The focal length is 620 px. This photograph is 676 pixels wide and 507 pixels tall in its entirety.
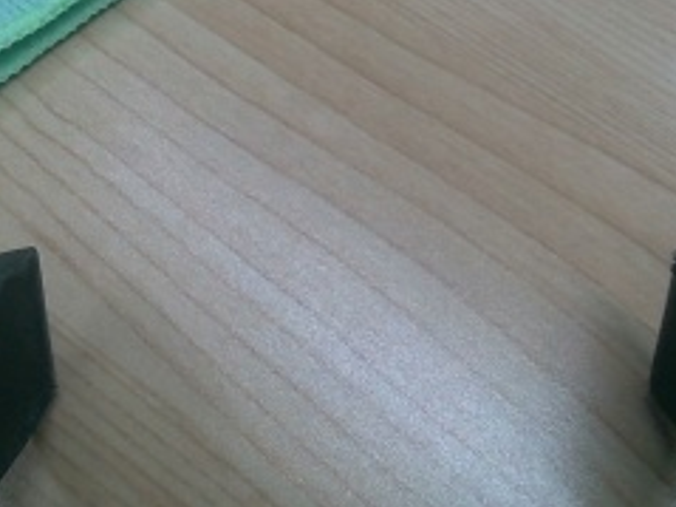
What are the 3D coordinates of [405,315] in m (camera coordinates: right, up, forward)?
(0.011, -0.010, 0.102)

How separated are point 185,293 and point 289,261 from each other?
0.02 m

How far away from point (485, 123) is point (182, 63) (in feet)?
0.20

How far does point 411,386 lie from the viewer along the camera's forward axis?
0.10 metres

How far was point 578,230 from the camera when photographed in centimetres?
11.1

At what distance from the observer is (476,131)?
118 mm

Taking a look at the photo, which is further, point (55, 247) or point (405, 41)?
point (405, 41)

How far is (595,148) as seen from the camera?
4.65 inches

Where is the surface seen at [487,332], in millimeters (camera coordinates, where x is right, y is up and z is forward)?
(24, -13, 102)

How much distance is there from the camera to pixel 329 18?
0.421 feet

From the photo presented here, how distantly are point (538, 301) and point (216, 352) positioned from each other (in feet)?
0.18

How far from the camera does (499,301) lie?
4.10 inches

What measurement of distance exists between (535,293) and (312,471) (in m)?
0.05

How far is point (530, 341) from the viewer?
102 mm

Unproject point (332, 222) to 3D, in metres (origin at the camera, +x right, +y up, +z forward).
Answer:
(-0.001, 0.006, 0.108)

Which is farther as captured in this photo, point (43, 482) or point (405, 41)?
point (405, 41)

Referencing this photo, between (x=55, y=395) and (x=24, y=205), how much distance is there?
0.04 m

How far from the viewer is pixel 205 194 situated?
109 millimetres

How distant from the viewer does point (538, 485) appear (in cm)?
9.3

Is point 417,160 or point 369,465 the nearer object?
point 369,465

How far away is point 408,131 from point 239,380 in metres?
0.06
